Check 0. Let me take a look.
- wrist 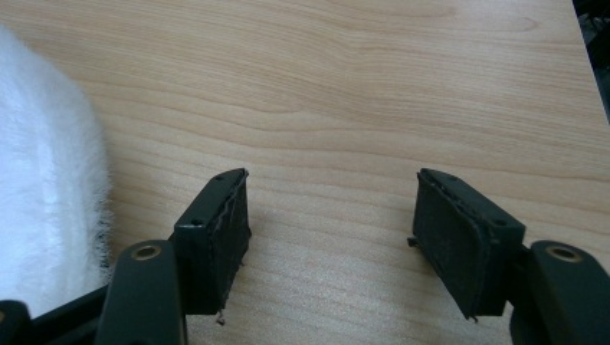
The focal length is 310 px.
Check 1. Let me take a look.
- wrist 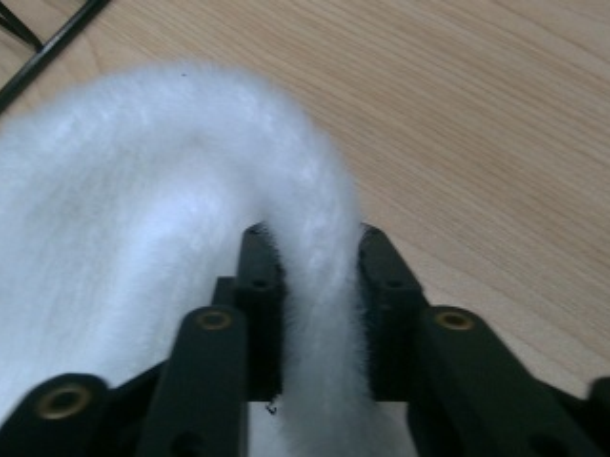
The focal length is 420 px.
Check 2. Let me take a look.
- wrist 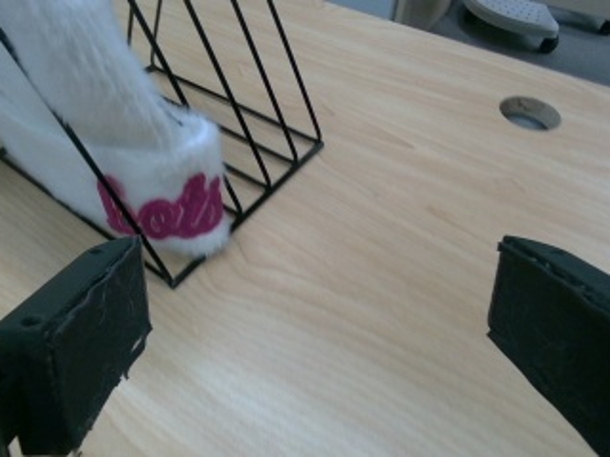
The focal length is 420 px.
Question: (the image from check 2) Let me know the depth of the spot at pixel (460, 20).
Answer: 175.7 centimetres

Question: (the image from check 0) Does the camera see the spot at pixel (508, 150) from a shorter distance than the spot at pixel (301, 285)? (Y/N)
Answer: N

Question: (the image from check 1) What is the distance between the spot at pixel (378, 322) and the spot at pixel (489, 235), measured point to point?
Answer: 6.7 centimetres

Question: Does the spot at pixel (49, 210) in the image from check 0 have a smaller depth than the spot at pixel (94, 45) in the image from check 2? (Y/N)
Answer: Y

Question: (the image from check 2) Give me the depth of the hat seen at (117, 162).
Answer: 20.2 centimetres

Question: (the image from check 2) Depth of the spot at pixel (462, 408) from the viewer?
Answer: 20.3 centimetres

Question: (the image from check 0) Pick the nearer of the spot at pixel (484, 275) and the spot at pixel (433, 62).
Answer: the spot at pixel (484, 275)

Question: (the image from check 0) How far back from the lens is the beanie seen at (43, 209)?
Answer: 10.7 centimetres

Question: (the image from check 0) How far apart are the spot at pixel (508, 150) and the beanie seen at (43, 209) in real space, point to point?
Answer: 17.2 centimetres

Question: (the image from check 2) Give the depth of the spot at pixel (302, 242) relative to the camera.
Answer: 26.1 centimetres

